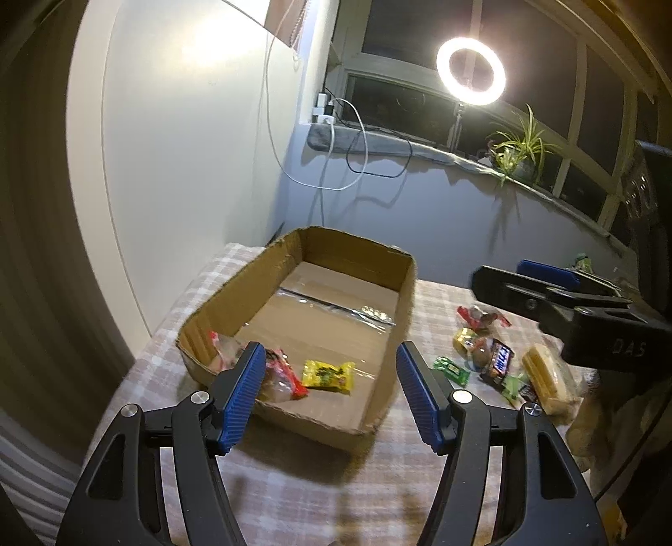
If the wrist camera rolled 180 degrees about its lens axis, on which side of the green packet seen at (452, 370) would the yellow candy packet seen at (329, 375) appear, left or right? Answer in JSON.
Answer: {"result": "right"}
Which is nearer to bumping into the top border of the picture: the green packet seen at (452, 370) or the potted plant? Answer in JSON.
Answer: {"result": "the potted plant"}
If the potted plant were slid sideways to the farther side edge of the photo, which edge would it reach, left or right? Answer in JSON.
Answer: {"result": "left"}
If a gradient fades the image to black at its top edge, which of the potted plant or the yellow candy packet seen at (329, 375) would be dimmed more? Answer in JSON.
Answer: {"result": "the potted plant"}
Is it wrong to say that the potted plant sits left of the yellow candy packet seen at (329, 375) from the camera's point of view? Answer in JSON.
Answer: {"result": "yes"}
